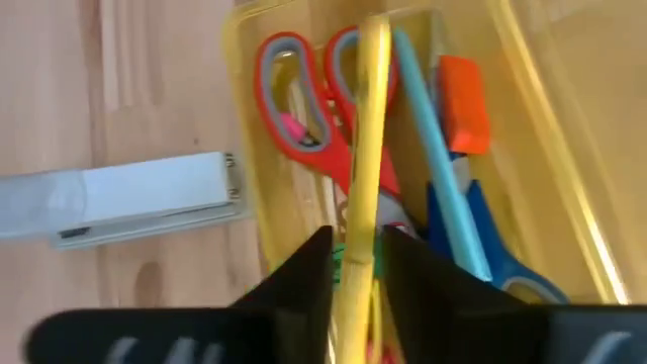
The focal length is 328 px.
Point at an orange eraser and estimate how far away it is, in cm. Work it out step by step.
Position in the image: (464, 101)
Opposite edges: (455, 56), (470, 153)
Size in pixels = sqrt((470 - 455)^2 + (153 - 56)^2) = 98 px
Real size ≈ 4.7 cm
Distance from the camera = focal length * real size / size in pixels = 328 * 4.7 / 98 = 15.7 cm
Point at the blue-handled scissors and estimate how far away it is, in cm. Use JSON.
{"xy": [489, 251], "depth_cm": 13.7}
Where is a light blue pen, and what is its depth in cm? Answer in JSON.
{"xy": [430, 132], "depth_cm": 13.9}
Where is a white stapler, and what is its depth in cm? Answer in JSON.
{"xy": [152, 197], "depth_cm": 14.0}
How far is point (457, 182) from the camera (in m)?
0.142
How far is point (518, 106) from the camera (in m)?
0.162
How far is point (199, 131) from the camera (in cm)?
18.3
